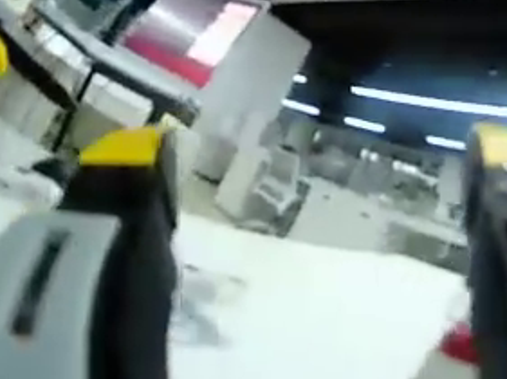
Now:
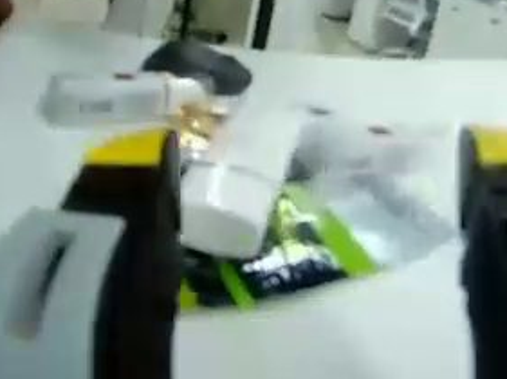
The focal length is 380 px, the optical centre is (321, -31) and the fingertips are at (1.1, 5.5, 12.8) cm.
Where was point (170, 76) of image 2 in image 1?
[51, 182]
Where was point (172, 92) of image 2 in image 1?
[50, 195]
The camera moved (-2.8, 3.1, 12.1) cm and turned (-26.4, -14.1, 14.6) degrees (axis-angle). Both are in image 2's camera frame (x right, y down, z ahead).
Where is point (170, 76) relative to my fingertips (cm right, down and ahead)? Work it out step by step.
In image 1: (51, 182)
Lens distortion: too large to triangulate
Depth by eye ≈ 25.3 cm
Right of the camera ≈ -11.0 cm
Down from the camera ≈ 7.8 cm
From the fingertips = (right, down, depth) - fingertips = (-11.0, 7.8, 25.3) - (1.1, 5.5, 12.8) = (-12.1, 2.3, 12.5) cm
Between the fingers? no
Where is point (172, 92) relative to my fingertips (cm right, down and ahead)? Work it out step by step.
In image 1: (50, 195)
Lens distortion: too large to triangulate
Depth by eye ≈ 24.2 cm
Right of the camera ≈ -10.5 cm
Down from the camera ≈ 8.7 cm
From the fingertips = (right, down, depth) - fingertips = (-10.5, 8.7, 24.2) - (1.1, 5.5, 12.8) = (-11.6, 3.2, 11.4) cm
Between the fingers? no
